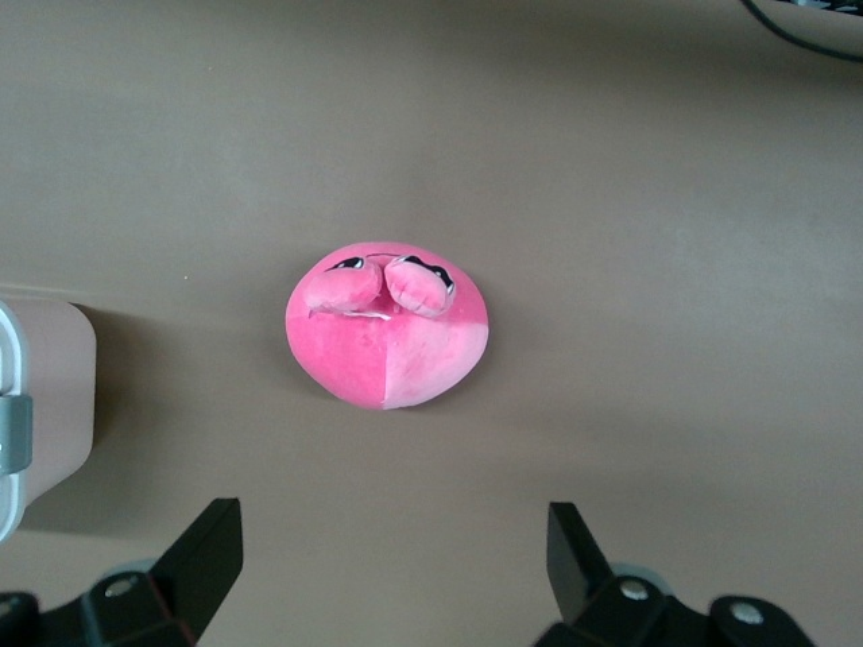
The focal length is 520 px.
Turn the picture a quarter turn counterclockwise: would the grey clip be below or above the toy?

Below.

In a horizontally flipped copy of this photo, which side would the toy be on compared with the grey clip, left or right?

Left.

